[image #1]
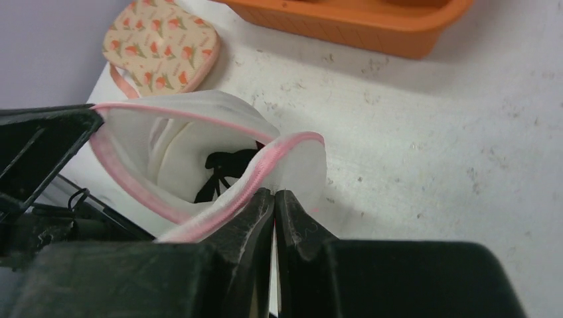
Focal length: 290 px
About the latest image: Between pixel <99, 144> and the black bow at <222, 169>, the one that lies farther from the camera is the black bow at <222, 169>.
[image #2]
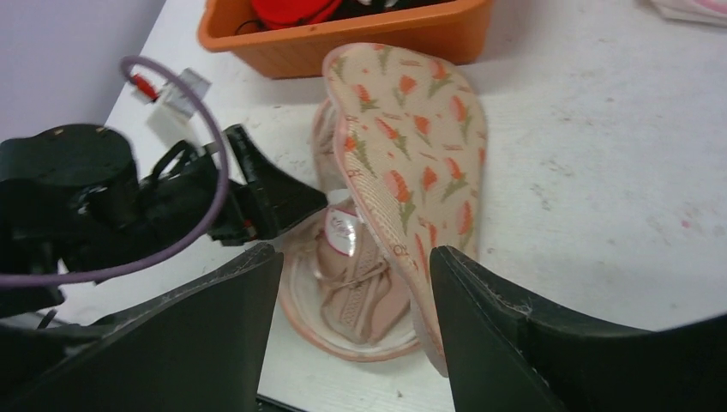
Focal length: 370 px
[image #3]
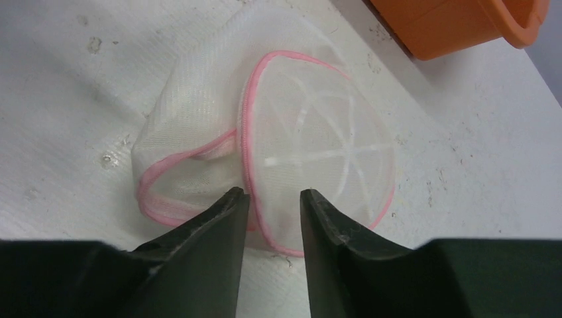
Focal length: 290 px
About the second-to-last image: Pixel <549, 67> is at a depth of 38.7 cm.
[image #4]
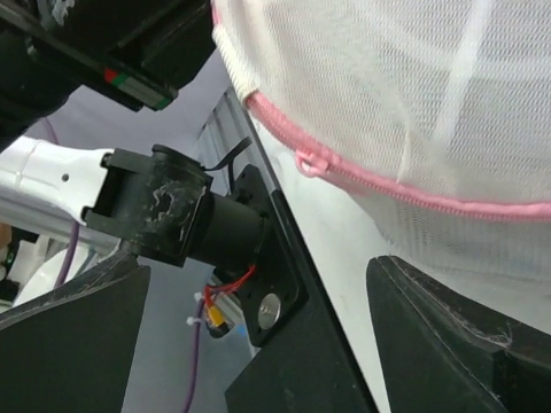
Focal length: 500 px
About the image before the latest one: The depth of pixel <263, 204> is 16.4 cm.
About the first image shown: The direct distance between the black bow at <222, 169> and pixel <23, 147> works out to 19.7 cm.
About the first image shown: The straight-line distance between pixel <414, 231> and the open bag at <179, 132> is 27.0 cm.
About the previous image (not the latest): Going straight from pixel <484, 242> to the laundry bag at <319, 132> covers 15.5 cm.
